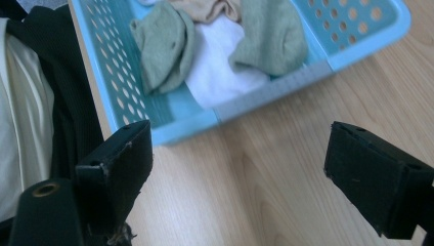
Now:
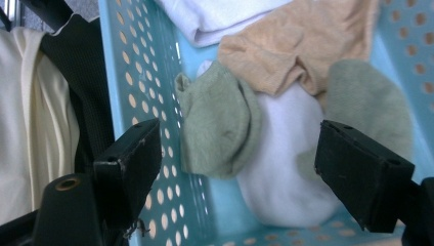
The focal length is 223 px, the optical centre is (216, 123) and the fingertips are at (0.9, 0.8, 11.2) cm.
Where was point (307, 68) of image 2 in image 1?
[228, 1]
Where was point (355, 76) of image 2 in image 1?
out of view
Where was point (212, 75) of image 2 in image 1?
[156, 11]
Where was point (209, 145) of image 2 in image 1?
[161, 60]
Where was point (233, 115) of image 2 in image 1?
[175, 32]
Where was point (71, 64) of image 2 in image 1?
[39, 38]
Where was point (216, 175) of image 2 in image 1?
[171, 86]
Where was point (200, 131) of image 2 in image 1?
[153, 55]
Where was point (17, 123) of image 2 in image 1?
out of view
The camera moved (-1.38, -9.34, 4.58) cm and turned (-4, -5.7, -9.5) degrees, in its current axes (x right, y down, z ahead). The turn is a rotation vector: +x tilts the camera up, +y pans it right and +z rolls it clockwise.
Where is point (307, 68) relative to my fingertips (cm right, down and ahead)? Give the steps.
Match in image 1: (228, 1)
Lens distortion: small
With the camera's turn undone = (228, 1) rotated by (4, 5.7, 9.5) degrees = (274, -16)
Shift in y = -16 - 68 = -84 px
Pixels from centre = -16 - 123 = -139 px
Depth = (focal length × move down - pixels from centre × move ahead) / shift = (223 × (-9.34) - (-139) × 4.58) / (-84) = (-2082.82 - (-636.62)) / (-84) = -1446.2 / (-84) = 17.2 cm
Right of the camera = (x - centre x) × depth / focal length = (307 - 216) × 17.2 / 223 = 7.0 cm
Down from the camera = (y - centre y) × depth / focal length = (68 - 123) × 17.2 / 223 = -4.2 cm
From the fingertips = (right, down, depth) - fingertips = (7.0, -4.2, 17.2) - (0.9, 0.8, 11.2) = (6.1, -5.0, 6.0) cm
Between the fingers? no
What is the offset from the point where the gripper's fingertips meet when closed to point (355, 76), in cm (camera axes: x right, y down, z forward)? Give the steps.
Match in image 1: out of view, so can't triangulate
Depth by eye ≈ 13.2 cm
Right of the camera ≈ 8.4 cm
Down from the camera ≈ -2.8 cm
From the fingertips = (right, down, depth) - fingertips = (8.4, -2.8, 13.2) - (0.9, 0.8, 11.2) = (7.5, -3.6, 2.0) cm
Between the fingers? no
